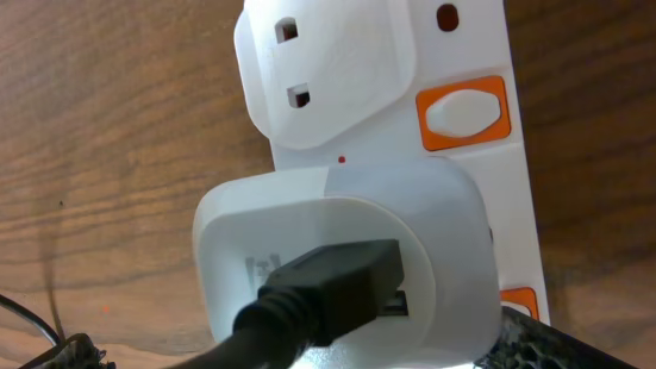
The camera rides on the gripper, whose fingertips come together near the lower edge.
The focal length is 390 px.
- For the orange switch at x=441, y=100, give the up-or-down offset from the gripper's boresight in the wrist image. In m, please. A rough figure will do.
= up: 0.06
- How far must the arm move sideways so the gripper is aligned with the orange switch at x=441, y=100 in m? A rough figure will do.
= right: 0.04
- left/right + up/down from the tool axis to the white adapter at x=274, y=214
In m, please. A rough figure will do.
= left: 0.00 and up: 0.04
